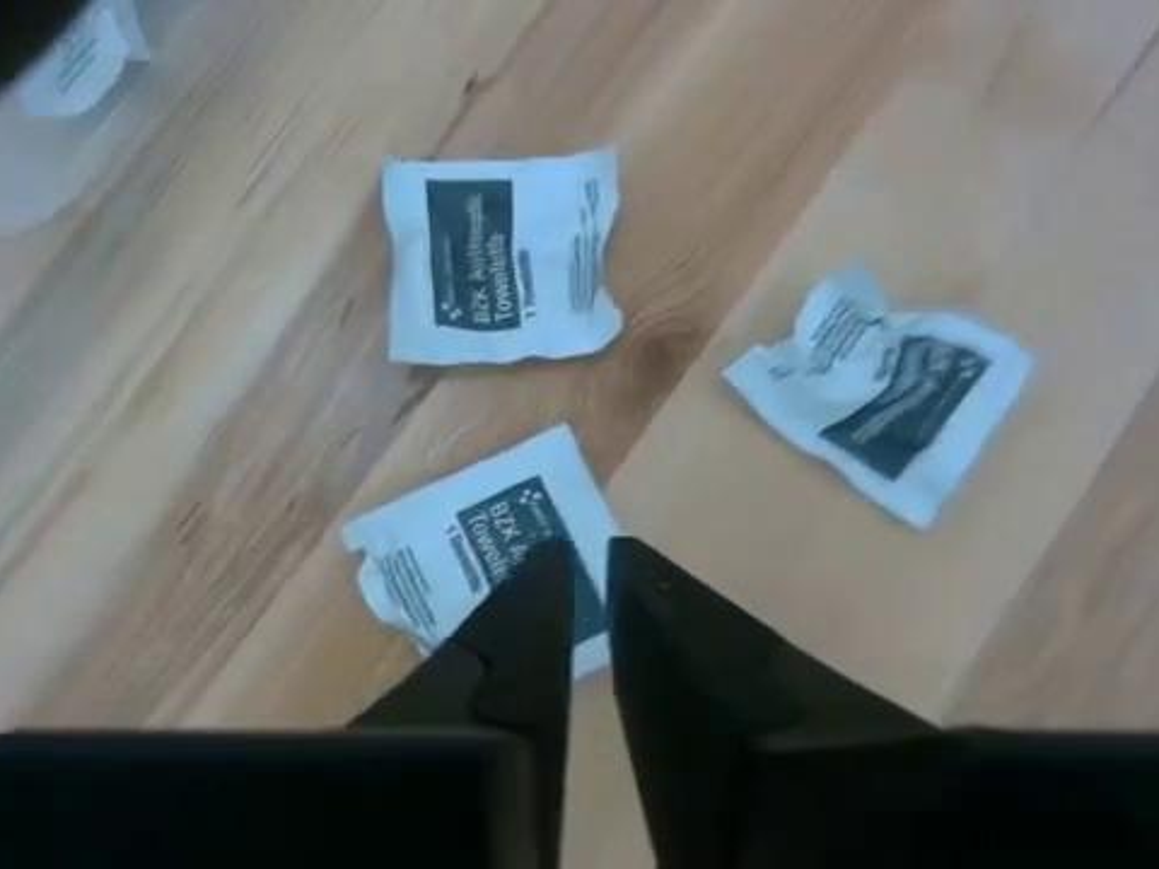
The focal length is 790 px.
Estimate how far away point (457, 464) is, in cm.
17.1
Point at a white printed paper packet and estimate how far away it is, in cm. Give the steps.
Pixel: (884, 387)
Edges: (798, 318), (981, 447)
Apparent span = sqrt((981 - 798)^2 + (447 - 318)^2) = 224 px
Real span ≈ 5.0 cm
Distance = focal length * real span / apparent span = 790 * 5.0 / 224 = 17.6 cm
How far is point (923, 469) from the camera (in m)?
0.170
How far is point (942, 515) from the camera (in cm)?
17.3
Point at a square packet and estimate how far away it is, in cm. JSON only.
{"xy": [445, 541], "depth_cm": 16.7}
